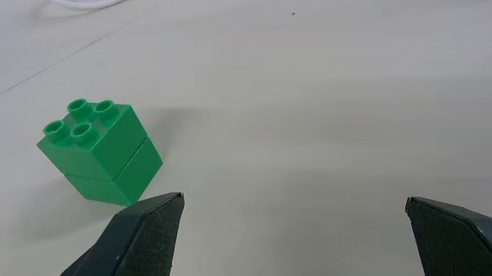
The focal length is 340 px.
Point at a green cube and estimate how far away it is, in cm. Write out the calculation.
Location: (100, 150)
Edge pixels: (67, 108), (143, 191)
Size in the image = √((143 − 67)² + (191 − 108)²) = 113 px
True size ≈ 5.2 cm
Depth = focal length × true size ÷ size in the image = 340 × 5.2 ÷ 113 = 15.6 cm
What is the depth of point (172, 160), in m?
0.188
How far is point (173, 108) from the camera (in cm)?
22.1
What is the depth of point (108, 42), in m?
0.328
